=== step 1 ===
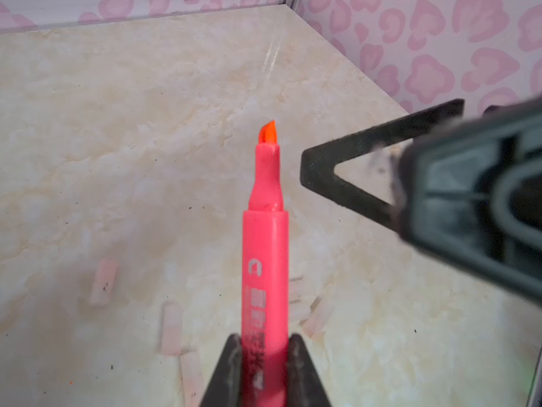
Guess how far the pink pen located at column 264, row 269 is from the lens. ~0.086 metres.
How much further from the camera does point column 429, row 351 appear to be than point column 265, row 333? ~0.229 metres.
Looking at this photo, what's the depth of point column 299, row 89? ~0.489 metres.
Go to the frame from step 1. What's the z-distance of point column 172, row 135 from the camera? ~0.353 metres.
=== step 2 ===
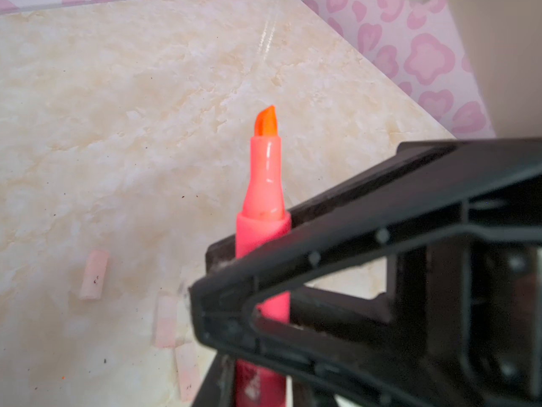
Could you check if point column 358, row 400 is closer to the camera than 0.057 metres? Nope.
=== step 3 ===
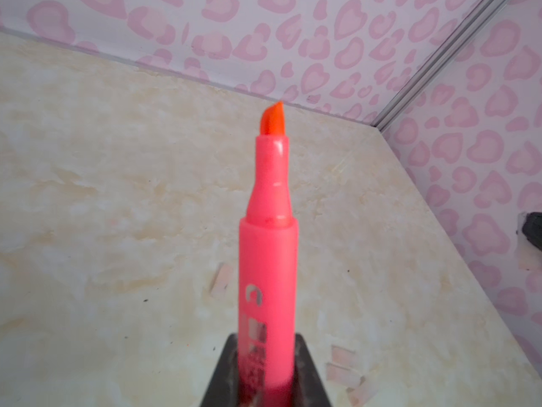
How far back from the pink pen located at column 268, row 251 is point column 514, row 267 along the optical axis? ~0.552 metres.
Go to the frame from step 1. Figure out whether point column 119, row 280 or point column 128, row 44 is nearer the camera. Point column 119, row 280.
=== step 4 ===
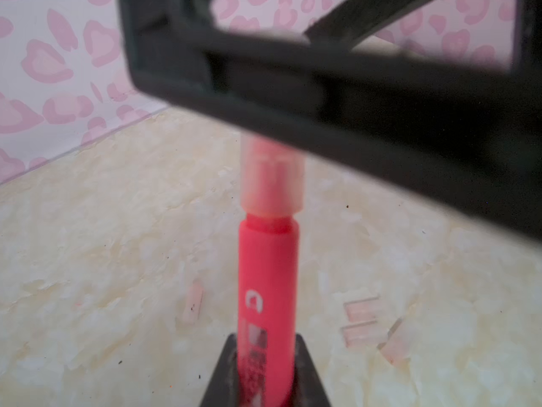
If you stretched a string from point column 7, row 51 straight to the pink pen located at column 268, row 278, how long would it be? ~0.548 metres.
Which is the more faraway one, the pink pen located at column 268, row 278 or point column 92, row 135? Point column 92, row 135.
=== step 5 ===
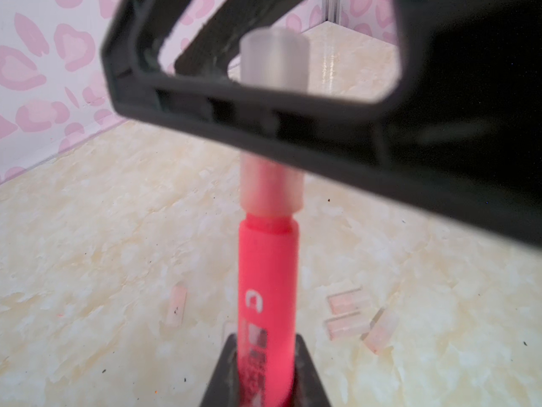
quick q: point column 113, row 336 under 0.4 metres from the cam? Yep.
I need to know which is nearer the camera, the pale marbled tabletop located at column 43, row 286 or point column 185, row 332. Point column 185, row 332.
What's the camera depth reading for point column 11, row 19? ~0.377 metres.
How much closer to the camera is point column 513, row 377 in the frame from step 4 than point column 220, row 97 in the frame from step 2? 0.142 metres.
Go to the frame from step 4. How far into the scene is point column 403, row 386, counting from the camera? ~0.250 metres.
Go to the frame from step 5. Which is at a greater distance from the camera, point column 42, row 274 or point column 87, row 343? Point column 42, row 274.
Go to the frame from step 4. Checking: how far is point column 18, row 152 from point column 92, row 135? ~0.116 metres.
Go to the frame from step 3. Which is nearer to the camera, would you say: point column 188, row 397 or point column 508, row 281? Point column 188, row 397.
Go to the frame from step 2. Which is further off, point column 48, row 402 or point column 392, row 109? Point column 392, row 109.
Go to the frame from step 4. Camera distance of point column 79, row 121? ~0.497 metres.
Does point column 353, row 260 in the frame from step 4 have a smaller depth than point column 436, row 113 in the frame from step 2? Yep.
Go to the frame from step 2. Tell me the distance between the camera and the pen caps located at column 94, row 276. ~0.242 metres.
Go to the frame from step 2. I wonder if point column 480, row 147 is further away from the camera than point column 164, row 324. Nope.
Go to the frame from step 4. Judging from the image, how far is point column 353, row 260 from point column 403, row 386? ~0.111 metres.
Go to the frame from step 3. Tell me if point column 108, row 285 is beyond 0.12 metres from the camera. Yep.
